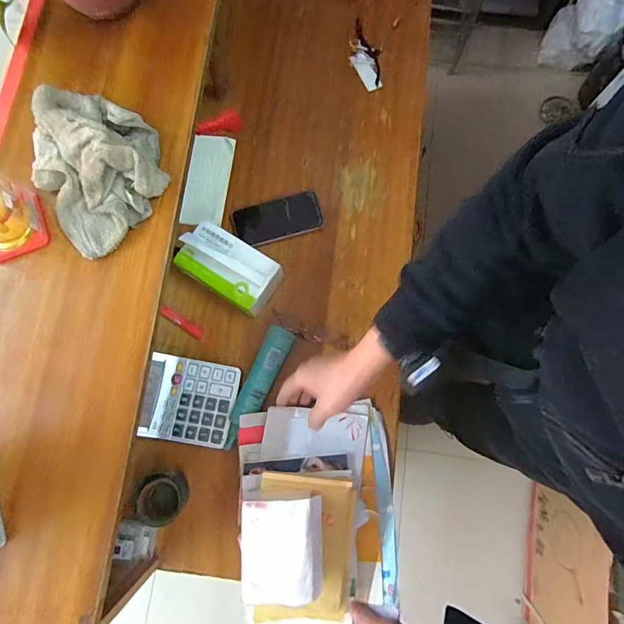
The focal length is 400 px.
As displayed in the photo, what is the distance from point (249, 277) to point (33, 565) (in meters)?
0.439

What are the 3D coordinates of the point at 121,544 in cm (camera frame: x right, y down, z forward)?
(-28.1, 34.2, 58.6)

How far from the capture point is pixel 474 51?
1.794 metres

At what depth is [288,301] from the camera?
2.261 feet

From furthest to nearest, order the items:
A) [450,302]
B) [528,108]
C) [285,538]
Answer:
1. [528,108]
2. [285,538]
3. [450,302]

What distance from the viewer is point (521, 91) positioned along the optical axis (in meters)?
1.774

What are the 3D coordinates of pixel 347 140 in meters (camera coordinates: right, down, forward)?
(0.071, -0.343, 0.795)

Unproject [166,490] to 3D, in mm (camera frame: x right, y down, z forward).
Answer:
(-227, 278, 620)

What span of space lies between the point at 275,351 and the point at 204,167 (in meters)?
0.381

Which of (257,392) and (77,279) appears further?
(257,392)

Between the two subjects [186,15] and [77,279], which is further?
[186,15]

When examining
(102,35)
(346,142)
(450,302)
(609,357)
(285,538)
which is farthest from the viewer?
(346,142)

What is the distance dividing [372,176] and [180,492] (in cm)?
65.4

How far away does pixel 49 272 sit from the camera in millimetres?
507

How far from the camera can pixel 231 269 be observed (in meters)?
0.630

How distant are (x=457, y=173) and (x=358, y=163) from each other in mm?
1373

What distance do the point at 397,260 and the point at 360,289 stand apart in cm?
8.7

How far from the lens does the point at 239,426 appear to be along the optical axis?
623 mm

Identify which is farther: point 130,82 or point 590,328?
point 130,82

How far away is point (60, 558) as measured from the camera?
1.475 ft

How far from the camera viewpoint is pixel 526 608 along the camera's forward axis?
1.271 m

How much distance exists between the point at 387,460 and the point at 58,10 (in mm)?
816

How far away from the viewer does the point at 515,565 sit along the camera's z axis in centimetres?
137.3
